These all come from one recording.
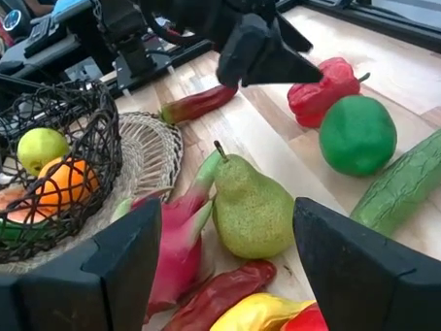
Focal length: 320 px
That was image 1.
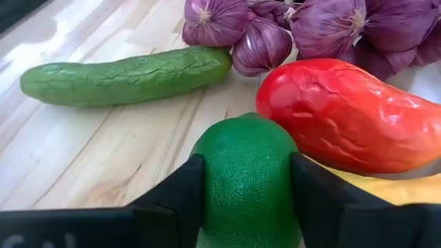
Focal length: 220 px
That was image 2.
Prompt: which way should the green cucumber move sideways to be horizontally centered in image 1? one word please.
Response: left

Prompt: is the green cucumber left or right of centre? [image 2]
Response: left

